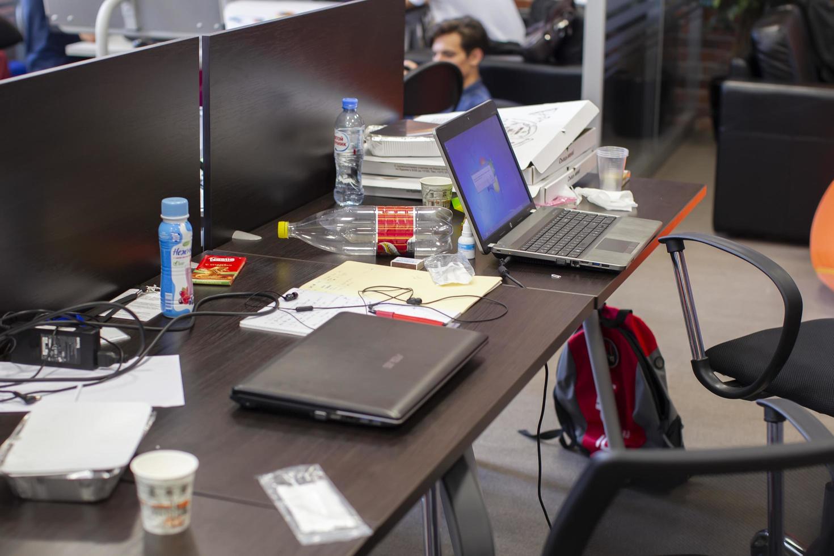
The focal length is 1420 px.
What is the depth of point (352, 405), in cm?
197.2
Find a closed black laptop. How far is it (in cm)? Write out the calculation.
Pixel: (362, 370)
Endpoints: (232, 392), (484, 342)
Size in pixels = √((484 - 232)² + (392 - 342)²) = 257 px
Real size ≈ 37.2 cm
Depth = focal length · real size / size in pixels = 1420 · 37.2 / 257 = 205.5 cm
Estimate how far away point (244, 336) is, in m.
2.263
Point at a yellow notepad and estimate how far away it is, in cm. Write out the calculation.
Pixel: (401, 278)
Endpoints: (301, 286), (495, 287)
Size in pixels = √((495 - 301)² + (287 - 286)²) = 194 px
Real size ≈ 33.3 cm
Depth = focal length · real size / size in pixels = 1420 · 33.3 / 194 = 243.7 cm
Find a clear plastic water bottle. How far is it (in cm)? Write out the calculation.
Pixel: (376, 231)
Endpoints: (278, 229), (451, 231)
Size in pixels = √((451 - 278)² + (231 - 229)²) = 173 px
Real size ≈ 32.6 cm
Depth = focal length · real size / size in pixels = 1420 · 32.6 / 173 = 267.6 cm
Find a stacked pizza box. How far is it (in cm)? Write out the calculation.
Pixel: (529, 134)
Endpoints: (363, 163), (599, 139)
Size in pixels = √((599 - 363)² + (163 - 139)²) = 237 px
Real size ≈ 48.8 cm
Depth = focal length · real size / size in pixels = 1420 · 48.8 / 237 = 292.4 cm
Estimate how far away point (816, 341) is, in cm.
269.2
